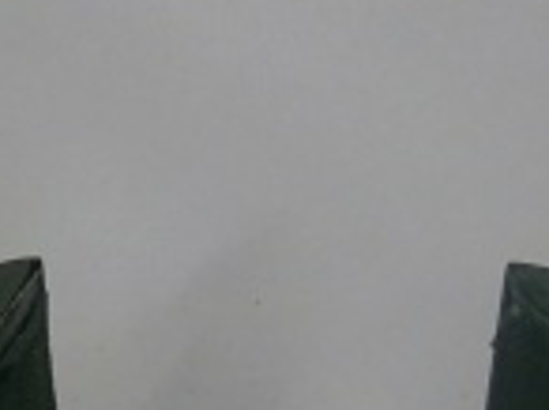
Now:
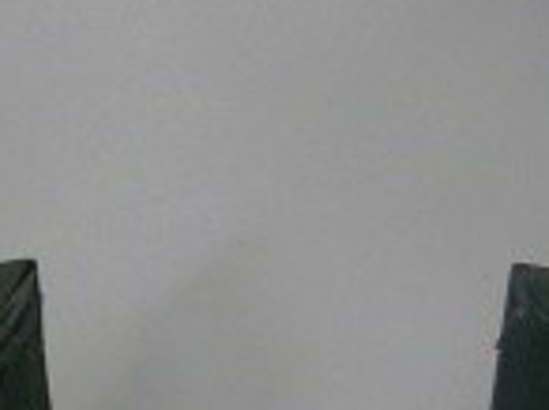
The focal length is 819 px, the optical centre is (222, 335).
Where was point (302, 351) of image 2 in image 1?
out of view
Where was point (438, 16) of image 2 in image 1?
[406, 94]
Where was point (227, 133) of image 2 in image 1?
[173, 263]
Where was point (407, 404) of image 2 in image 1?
out of view
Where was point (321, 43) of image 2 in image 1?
[276, 143]
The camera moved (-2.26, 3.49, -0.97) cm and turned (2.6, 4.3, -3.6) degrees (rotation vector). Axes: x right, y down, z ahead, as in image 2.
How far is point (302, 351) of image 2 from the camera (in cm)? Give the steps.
Same point in image 1: out of view, so can't triangulate
Estimated depth ~ 15.8 cm
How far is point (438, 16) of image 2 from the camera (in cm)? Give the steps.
Same point in image 1: (406, 94)
Lens distortion: small
Without the rotation = (406, 94) rotated by (-2.6, -4.3, 3.6) degrees = (354, 147)
Shift in y = 147 - 16 = 131 px
Pixels from centre = 147 - 335 = -188 px
Depth = (focal length * move down - pixels from centre * move ahead) / shift = (819 * 3.49 - (-188) * (-0.97)) / 131 = (2858.31 - 182.36) / 131 = 2675.95 / 131 = 20.4 cm
